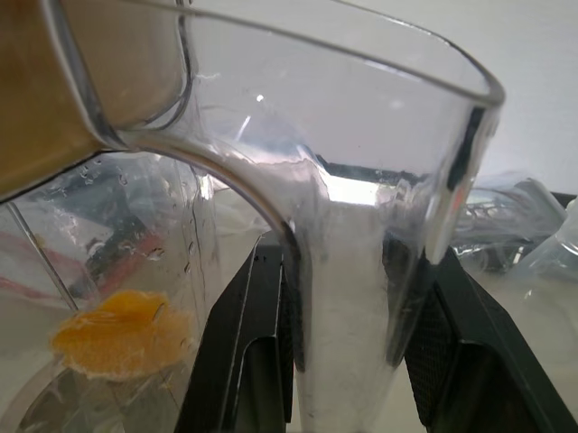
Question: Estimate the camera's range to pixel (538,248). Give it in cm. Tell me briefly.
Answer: From the viewpoint of this photo, pixel (538,248) is 35.4 cm away.

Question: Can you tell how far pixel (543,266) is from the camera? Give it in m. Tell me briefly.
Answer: Pixel (543,266) is at a depth of 0.363 m.

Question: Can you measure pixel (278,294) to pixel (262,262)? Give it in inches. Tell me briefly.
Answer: The distance of pixel (278,294) from pixel (262,262) is about 0.3 in.

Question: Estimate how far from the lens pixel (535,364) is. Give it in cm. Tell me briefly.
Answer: The camera sees pixel (535,364) at a depth of 6.2 cm.

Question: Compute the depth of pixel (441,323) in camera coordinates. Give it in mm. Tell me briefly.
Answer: The distance between the lens and pixel (441,323) is 64 mm.

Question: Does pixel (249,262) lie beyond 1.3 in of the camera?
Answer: Yes.

